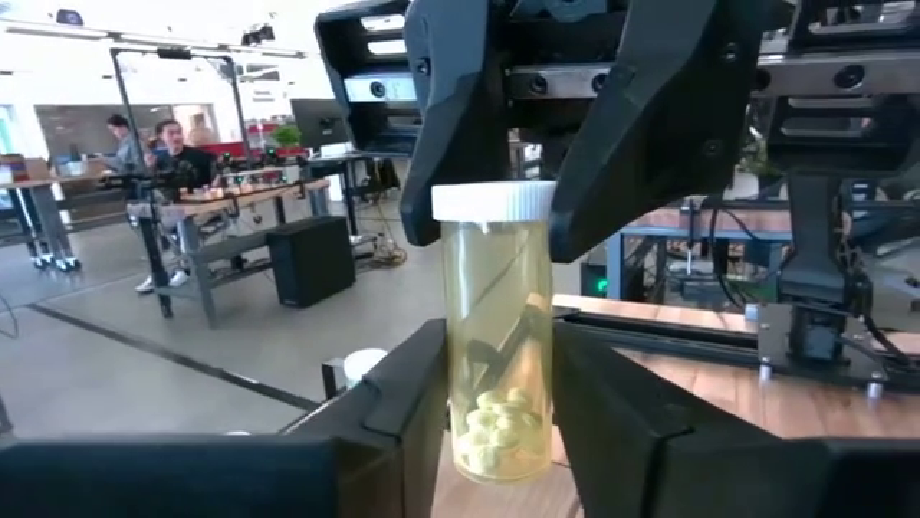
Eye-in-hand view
Prompt: How wide do my fingers need to spread to hold the yellow medicine bottle, in cm?
Response: 2.2 cm

Prompt: So how long's the yellow medicine bottle, in cm?
Response: 6.3 cm

